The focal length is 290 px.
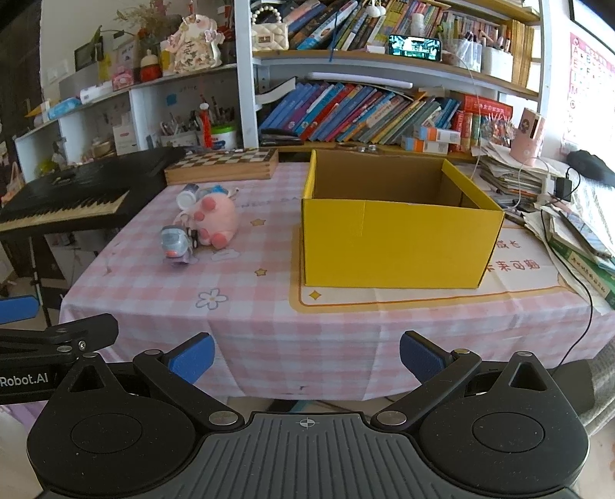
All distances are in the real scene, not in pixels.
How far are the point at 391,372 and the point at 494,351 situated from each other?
0.165 metres

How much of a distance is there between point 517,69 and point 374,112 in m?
0.548

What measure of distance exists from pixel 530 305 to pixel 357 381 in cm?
27.7

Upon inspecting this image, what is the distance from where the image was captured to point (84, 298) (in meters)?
0.335

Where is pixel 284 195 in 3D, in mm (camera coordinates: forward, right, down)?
(593, -52, -147)

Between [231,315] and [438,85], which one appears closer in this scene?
[231,315]

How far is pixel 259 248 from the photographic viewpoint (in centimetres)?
43.1

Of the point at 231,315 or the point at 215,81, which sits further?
the point at 215,81

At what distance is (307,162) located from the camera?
83.1 cm

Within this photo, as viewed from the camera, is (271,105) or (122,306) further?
(271,105)

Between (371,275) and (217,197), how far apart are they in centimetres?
25.0

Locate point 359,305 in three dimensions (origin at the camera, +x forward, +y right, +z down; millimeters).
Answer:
(333, 59, 48)

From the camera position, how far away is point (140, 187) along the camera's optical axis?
0.619 m

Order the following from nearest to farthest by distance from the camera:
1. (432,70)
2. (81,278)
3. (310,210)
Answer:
(310,210) < (81,278) < (432,70)

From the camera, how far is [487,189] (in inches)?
25.67

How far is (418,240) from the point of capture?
307mm

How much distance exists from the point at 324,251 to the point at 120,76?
96.4 cm

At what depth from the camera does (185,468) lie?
0.038 m

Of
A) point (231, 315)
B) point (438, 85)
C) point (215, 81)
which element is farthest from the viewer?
point (215, 81)

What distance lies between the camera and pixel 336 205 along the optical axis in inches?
11.33

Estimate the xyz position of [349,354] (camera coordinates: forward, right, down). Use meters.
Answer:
(0.341, 0.051, 0.111)

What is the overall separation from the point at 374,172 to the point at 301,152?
43.3 cm

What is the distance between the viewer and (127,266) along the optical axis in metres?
0.398
